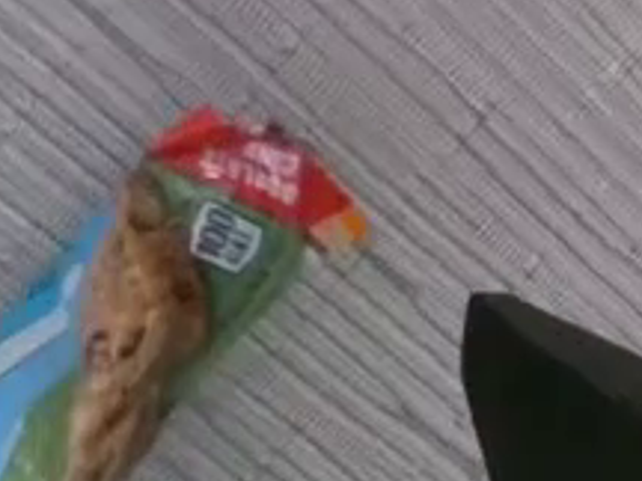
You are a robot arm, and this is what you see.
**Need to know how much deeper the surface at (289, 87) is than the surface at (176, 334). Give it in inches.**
0.8 inches

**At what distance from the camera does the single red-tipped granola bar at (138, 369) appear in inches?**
4.5 inches

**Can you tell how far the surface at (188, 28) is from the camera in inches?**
5.1 inches

